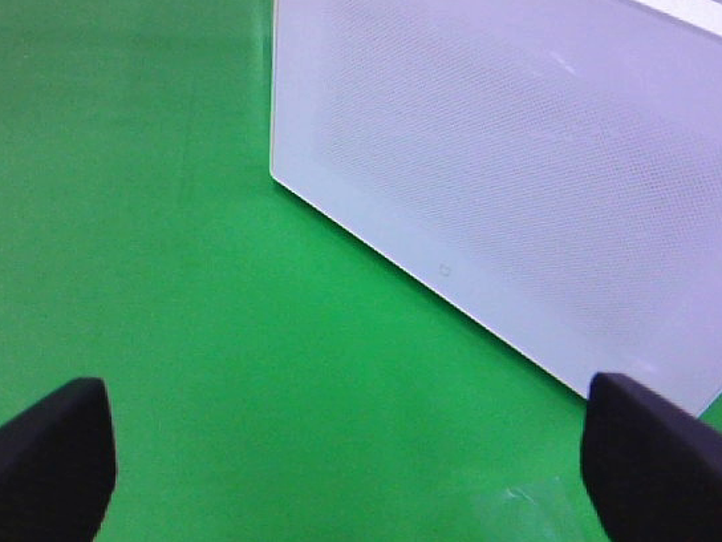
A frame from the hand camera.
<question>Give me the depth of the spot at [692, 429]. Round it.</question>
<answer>10 cm</answer>
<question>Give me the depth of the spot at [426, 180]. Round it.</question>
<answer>37 cm</answer>
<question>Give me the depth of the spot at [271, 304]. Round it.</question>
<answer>47 cm</answer>
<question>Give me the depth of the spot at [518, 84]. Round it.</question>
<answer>30 cm</answer>
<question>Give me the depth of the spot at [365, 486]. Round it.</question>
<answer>39 cm</answer>
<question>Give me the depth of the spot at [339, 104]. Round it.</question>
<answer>41 cm</answer>
